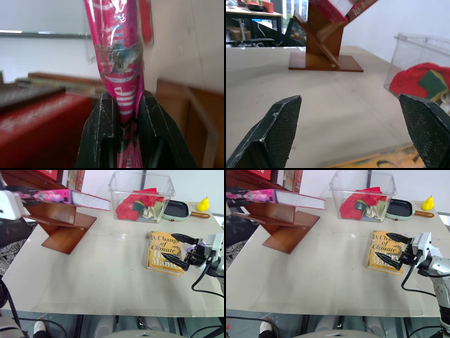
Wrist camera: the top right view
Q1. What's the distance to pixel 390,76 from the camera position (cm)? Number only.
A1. 45

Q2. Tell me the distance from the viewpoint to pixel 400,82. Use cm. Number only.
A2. 41

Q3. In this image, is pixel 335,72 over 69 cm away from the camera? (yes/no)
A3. no

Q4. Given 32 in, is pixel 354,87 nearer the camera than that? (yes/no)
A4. yes

